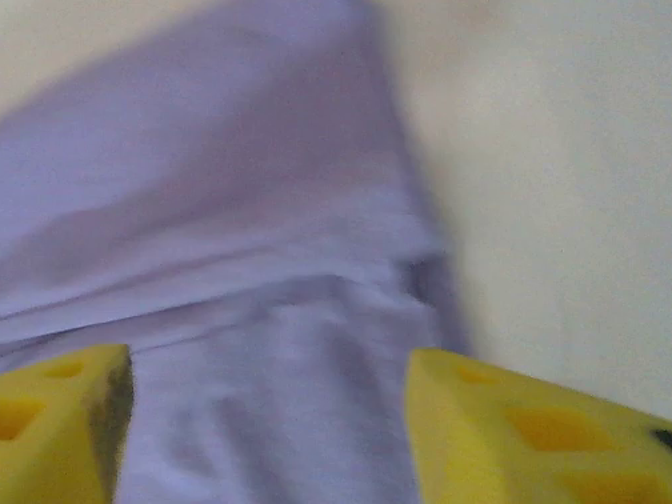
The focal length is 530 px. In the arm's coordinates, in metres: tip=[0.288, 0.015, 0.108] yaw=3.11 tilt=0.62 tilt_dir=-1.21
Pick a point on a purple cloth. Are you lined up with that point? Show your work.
Purple cloth: pixel (239, 263)
Going straight down, the gripper lands at: (342, 305)
Error right in the image ≈ -0.039 m
Error up in the image ≈ 0.014 m
Image right, in the arm's axes = (cos(yaw), sin(yaw)) = (cos(3.11), sin(3.11)) = (-1.000, 0.032)
Image up, in the arm's axes = (-sin(yaw), cos(yaw)) = (-0.032, -1.000)
Move = error right · image right + error up · image up = -0.039 · (-1.000, 0.032) + 0.014 · (-0.032, -1.000) = (0.039, -0.015) m
New position = tip + move = (0.288, 0.015) + (0.039, -0.015) = (0.327, 0.000) m
Length of the move = √(0.039² + (-0.015)²) = 0.042 m
Lined up (within 0.02 m)? 0.042 ≥ 0.02, so no
